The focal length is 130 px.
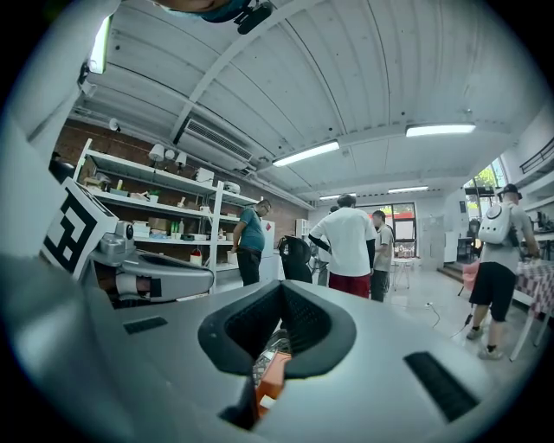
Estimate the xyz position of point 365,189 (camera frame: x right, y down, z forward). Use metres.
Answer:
(3.175, -1.057, 4.222)

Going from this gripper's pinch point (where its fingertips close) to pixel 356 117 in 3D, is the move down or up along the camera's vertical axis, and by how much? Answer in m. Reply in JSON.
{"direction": "up", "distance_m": 1.572}

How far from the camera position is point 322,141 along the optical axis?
219.5cm

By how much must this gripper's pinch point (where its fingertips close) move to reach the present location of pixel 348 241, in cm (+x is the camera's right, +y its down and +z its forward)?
(64.9, 16.1, 101.0)

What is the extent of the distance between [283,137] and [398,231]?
17.926 ft

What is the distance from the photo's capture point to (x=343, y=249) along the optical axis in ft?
3.743

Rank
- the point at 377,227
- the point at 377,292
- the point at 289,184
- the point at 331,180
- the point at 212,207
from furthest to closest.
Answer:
the point at 289,184 > the point at 331,180 > the point at 212,207 > the point at 377,227 > the point at 377,292

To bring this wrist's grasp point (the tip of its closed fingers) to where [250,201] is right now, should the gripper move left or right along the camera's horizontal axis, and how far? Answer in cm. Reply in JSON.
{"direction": "left", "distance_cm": 58.5}

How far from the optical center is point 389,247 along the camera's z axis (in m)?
1.443

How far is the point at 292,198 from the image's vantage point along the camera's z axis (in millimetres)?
4767

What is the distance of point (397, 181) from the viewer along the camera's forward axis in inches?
108.94

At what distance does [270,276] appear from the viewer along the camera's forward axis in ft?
10.020

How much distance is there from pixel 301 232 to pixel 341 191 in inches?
90.14

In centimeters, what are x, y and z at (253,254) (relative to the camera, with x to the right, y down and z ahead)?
(-31.9, 44.7, 156.6)

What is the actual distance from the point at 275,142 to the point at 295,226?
3.828m

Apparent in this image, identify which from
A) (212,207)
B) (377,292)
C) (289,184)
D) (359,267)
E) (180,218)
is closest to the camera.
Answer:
(359,267)

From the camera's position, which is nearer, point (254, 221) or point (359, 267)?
point (359, 267)

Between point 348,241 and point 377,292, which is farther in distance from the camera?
point 377,292

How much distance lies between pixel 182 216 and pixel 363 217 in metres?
2.777

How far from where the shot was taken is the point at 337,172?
131.43 inches

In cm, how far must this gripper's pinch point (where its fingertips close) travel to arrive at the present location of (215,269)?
220.9

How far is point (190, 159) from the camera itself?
7.496 ft

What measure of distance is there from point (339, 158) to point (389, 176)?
1.713m

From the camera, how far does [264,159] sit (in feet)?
7.499

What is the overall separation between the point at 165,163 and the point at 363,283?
11.278 feet

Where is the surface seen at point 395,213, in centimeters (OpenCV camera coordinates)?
(468.8, -22.0, 425.4)

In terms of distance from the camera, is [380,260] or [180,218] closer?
[380,260]
